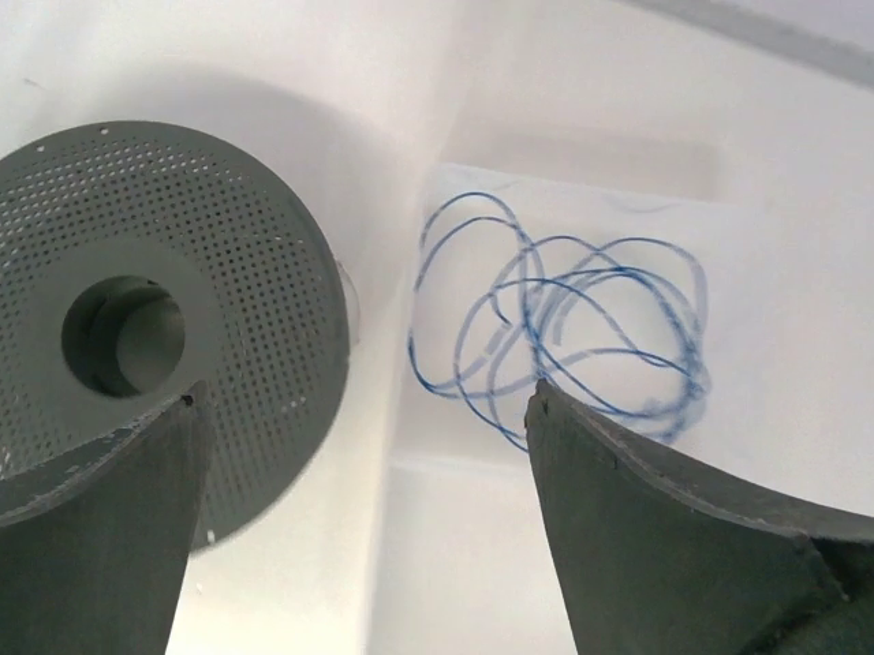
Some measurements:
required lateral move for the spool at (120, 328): left
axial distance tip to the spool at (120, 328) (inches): 4.0
